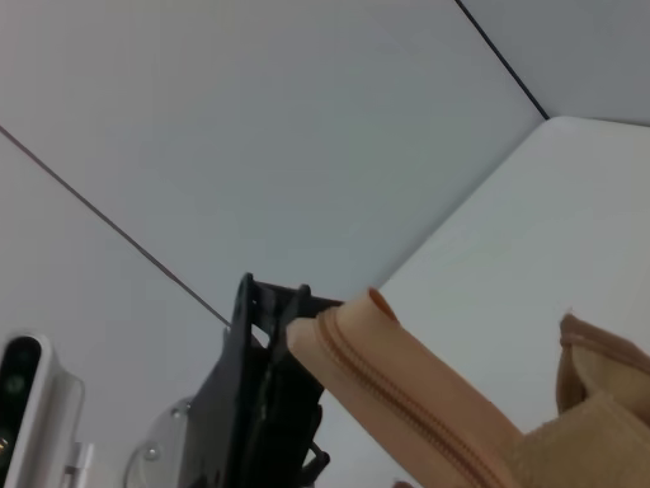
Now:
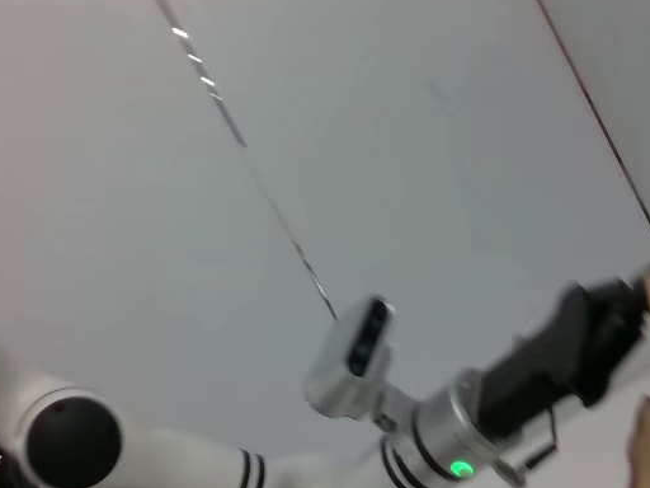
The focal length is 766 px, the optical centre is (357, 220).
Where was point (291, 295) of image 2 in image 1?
[57, 226]
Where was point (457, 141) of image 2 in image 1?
out of view
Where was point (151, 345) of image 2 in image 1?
out of view
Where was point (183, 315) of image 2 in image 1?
out of view
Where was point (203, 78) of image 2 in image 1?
out of view
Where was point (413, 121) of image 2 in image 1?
out of view
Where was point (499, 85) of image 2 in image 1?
out of view
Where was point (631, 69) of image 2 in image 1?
out of view
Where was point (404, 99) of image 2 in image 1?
out of view
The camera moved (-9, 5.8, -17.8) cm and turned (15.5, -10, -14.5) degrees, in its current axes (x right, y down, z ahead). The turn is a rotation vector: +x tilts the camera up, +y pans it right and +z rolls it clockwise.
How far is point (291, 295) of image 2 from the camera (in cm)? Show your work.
Same point in image 1: (57, 226)
Lens distortion: small
Without the rotation = (57, 226) rotated by (-15.5, 10, 14.5) degrees = (178, 373)
Shift in x = 178 − 291 = -113 px
Pixels from centre = 178 − 357 = -179 px
Depth = (focal length × move right − pixels from centre × move ahead) / shift = (766 × (-9) − (-179) × (-17.8)) / (-113) = (-6894 − 3186.2) / (-113) = -10080.2 / (-113) = 89.2 cm
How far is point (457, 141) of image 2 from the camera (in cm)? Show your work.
Same point in image 1: out of view, so can't triangulate
Depth ≈ 94.0 cm
